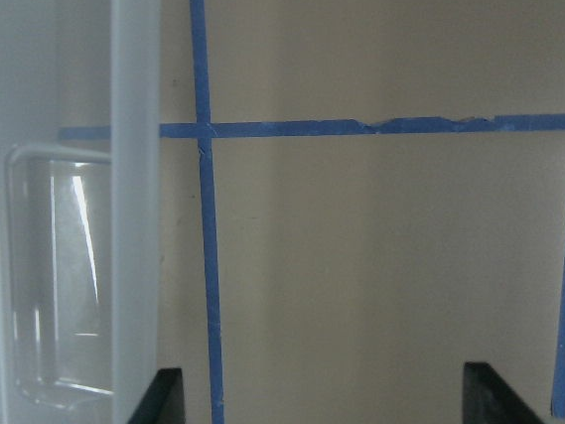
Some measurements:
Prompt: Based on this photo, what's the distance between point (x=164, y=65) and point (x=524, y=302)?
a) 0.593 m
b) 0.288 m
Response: b

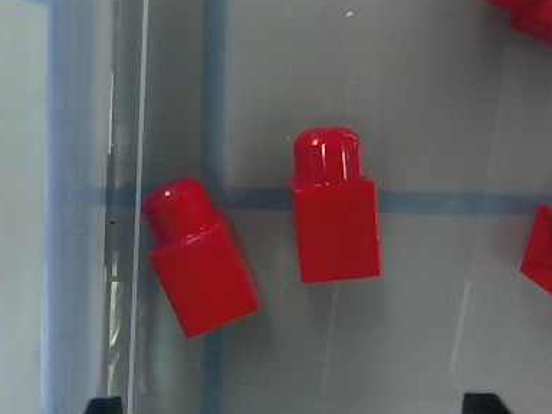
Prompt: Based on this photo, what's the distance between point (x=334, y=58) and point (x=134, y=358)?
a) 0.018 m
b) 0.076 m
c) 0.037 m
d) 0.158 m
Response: d

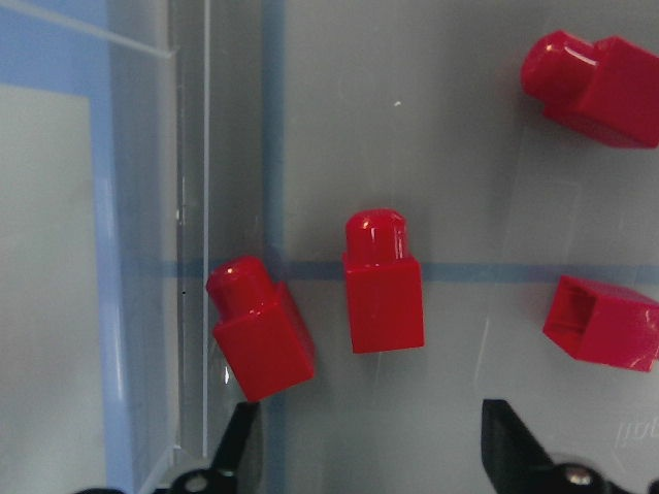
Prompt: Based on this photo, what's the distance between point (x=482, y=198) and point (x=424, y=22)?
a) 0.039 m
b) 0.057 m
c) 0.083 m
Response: c

